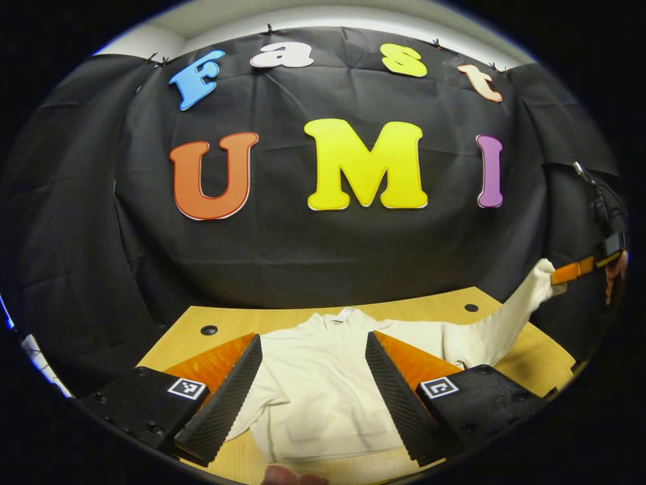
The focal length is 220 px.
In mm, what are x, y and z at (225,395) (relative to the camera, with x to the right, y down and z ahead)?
(-44, 79, 66)

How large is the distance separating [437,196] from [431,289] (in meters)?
0.363

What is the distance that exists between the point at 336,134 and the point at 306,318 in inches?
24.09

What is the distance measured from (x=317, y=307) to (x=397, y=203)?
17.28 inches

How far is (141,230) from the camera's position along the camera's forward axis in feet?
1.840

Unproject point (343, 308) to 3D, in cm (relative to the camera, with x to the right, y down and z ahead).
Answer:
(6.6, 23.9, 65.4)

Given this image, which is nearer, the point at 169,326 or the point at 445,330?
the point at 445,330

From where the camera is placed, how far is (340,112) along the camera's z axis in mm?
514

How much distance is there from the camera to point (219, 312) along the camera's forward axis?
2.051ft

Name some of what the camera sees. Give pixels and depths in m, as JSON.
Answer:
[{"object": "garment", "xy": [319, 391], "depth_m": 0.320}]

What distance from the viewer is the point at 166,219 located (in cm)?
57.3

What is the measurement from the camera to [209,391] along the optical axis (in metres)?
0.062

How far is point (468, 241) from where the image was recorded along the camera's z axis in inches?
24.38

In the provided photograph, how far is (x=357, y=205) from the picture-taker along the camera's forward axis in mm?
578

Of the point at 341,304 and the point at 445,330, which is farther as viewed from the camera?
the point at 341,304

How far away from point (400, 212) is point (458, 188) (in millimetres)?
225

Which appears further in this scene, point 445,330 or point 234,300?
point 234,300

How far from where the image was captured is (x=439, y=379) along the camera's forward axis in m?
0.065
